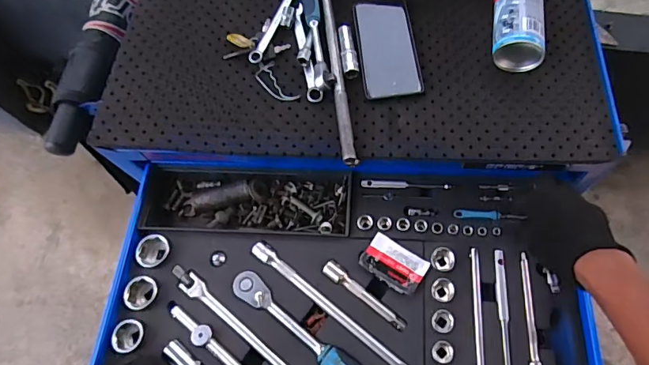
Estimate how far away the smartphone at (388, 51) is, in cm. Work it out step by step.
Opposite edges: (379, 4), (395, 97)
Real size parallel to the image plane ≈ 13.3 cm
Size in pixels = √((395 - 379)² + (97 - 4)²) = 94 px
Focal length ≈ 450 px
Distance from the camera = focal length × real size / size in pixels = 450 × 13.3 / 94 = 63.7 cm
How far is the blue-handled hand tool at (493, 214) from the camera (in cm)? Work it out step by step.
Opposite edges: (452, 214), (525, 216)
Real size parallel to the image plane ≈ 9.8 cm
Size in pixels = √((525 - 452)² + (216 - 214)²) = 73 px
Distance from the camera = focal length × real size / size in pixels = 450 × 9.8 / 73 = 60.4 cm
